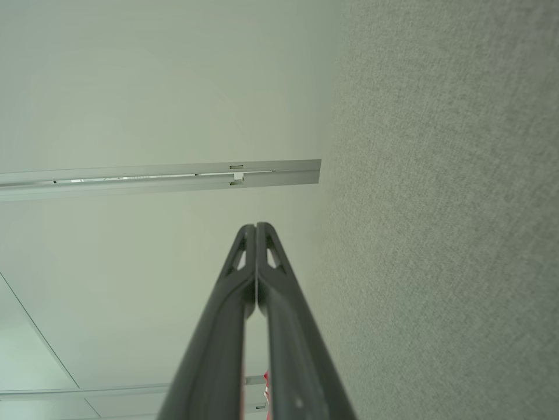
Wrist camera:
how far away is the surface at (154, 353) from the camera in this shot
Measure in cm. Roughly is fine. The surface at (154, 353) appears at a camera distance of 108 cm.
how far away is the surface at (457, 238) from the camera in this shot
Measure in cm. Roughly is fine. The surface at (457, 238) appears at a camera distance of 17 cm.
how far away is the surface at (46, 182) from the camera in this shot
Measure in cm. Roughly is fine. The surface at (46, 182) appears at a camera distance of 64 cm.
